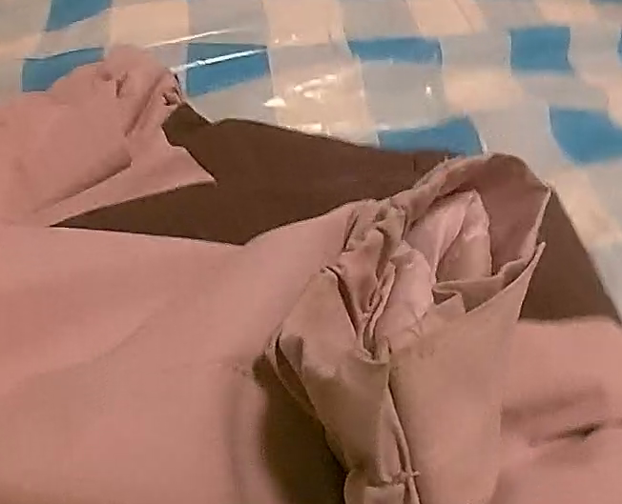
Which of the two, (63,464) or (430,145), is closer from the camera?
(63,464)

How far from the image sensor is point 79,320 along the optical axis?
14.9 centimetres

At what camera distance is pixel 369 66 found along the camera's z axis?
0.351m

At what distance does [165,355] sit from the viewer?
0.138 meters

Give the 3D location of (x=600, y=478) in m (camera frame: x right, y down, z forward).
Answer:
(0.068, 0.053, 0.120)

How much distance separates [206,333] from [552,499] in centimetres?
9.1

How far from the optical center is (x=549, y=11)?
41.2 centimetres

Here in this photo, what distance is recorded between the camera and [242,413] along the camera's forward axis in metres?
0.126

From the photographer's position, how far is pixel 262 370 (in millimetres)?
133

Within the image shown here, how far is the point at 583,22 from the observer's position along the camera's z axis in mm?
411

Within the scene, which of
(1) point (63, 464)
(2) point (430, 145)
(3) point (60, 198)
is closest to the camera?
(1) point (63, 464)

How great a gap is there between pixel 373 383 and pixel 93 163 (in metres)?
0.182

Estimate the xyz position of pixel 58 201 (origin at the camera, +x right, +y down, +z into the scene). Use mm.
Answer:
(-100, -23, 218)

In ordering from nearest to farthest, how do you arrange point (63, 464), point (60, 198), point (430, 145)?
point (63, 464)
point (60, 198)
point (430, 145)

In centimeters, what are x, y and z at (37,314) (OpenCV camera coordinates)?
(-7.6, 1.4, 14.9)

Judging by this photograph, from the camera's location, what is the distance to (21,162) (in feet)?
0.761

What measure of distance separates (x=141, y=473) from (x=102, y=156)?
156mm

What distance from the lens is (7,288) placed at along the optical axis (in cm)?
15.4

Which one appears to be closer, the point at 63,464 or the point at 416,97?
the point at 63,464

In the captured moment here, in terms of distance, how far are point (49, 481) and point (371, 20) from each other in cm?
35.3

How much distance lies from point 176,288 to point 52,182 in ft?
0.344

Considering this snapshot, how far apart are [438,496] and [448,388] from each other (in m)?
0.019
